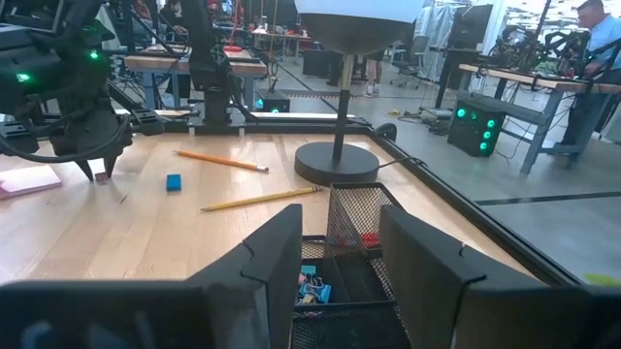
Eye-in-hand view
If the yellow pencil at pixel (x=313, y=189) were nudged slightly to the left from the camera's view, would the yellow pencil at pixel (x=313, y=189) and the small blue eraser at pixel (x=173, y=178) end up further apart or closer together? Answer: closer together
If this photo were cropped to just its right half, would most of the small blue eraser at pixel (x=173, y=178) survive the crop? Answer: no
